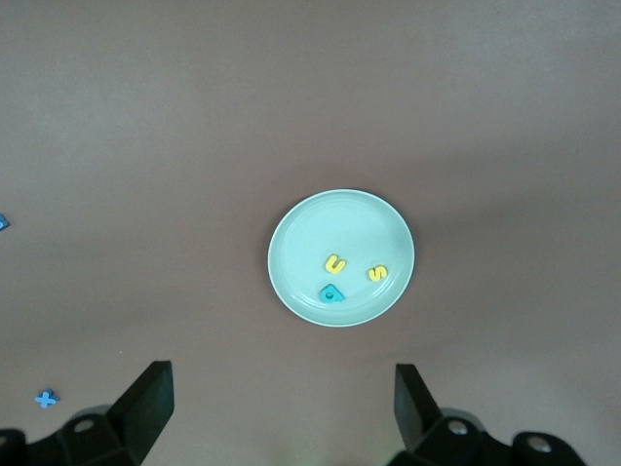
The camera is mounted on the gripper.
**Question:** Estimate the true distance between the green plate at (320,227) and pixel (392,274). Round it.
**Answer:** around 12 centimeters

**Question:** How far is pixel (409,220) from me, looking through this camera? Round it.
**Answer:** around 52 centimeters

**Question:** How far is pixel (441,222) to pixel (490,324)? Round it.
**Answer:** around 18 centimeters

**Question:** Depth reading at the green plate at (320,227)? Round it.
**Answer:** around 52 centimeters

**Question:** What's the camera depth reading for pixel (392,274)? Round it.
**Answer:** around 53 centimeters

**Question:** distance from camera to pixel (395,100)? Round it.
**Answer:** around 47 centimeters

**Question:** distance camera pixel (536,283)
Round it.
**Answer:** around 55 centimeters

